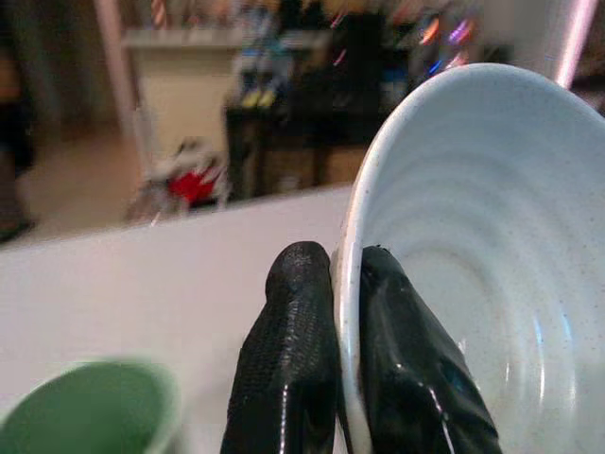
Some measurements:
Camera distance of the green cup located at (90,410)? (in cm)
21.9 cm.
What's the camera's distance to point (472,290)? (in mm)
147 mm.
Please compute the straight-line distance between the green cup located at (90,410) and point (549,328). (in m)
0.237 m.
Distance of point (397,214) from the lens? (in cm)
12.7 cm.
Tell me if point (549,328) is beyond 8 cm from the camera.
Yes.
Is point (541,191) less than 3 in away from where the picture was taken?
No.
